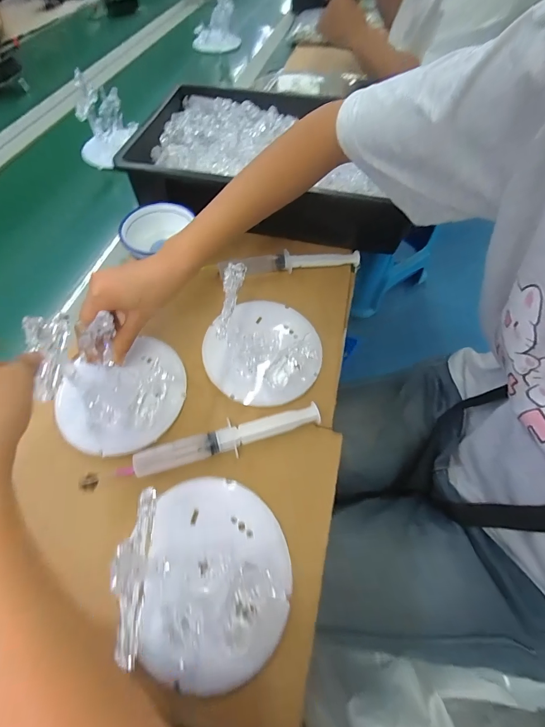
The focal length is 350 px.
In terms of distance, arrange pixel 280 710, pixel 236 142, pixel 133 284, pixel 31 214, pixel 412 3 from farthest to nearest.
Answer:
pixel 412 3
pixel 31 214
pixel 236 142
pixel 133 284
pixel 280 710

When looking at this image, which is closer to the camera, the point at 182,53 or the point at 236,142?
the point at 236,142

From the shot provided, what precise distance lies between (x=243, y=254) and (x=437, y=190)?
22.9 centimetres

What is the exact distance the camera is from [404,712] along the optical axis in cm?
52.9

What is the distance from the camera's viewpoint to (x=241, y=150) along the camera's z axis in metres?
0.532

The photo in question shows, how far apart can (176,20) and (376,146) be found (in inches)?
47.24

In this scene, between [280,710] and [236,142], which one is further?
[236,142]

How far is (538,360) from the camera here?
0.293m

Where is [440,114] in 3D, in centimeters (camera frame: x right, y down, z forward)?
(12.5, -18.9, 25.3)

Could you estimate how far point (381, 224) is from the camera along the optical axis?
46.9cm

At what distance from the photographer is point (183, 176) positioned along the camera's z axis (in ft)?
1.373

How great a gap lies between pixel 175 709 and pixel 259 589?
0.281 ft

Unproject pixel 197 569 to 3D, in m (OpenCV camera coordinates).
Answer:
(-0.061, 0.153, 0.287)

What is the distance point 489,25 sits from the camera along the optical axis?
21.65 inches

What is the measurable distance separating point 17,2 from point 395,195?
1803 mm

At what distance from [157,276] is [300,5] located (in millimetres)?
1143

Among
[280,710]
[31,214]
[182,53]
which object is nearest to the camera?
[280,710]

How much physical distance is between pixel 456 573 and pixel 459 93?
42.9 centimetres

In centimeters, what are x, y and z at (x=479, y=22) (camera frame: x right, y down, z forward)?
(34.6, -57.7, 55.2)

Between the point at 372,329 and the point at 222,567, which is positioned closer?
the point at 222,567

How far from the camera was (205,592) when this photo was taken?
280 millimetres

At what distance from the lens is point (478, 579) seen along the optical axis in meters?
0.400

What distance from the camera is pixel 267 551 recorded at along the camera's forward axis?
0.304 metres
